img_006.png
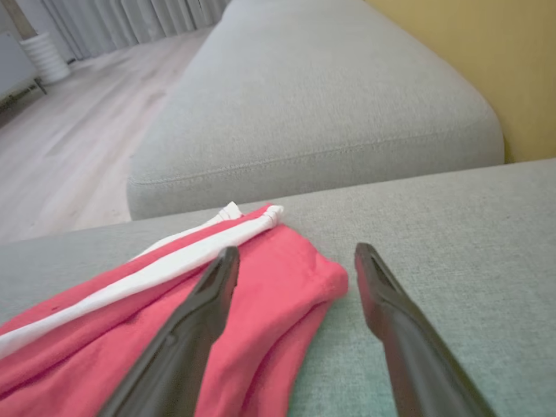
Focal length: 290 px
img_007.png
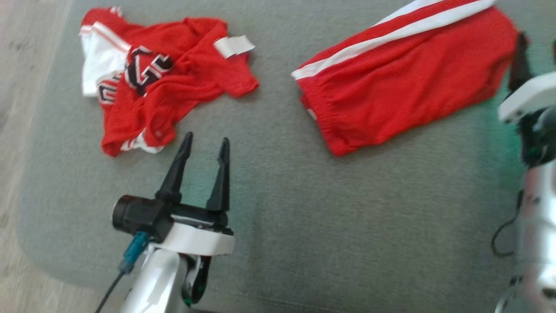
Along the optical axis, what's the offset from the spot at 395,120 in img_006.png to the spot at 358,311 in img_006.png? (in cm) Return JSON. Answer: {"value_cm": -21.5}
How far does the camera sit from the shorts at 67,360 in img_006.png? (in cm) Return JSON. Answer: {"value_cm": 15.2}
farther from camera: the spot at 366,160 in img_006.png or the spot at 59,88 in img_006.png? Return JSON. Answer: {"value": "spot at 59,88 in img_006.png"}
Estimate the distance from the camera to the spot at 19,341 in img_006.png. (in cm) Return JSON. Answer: {"value_cm": 15.4}
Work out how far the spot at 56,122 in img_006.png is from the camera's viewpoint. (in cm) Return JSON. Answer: {"value_cm": 183.6}
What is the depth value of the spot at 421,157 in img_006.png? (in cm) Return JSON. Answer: {"value_cm": 36.0}
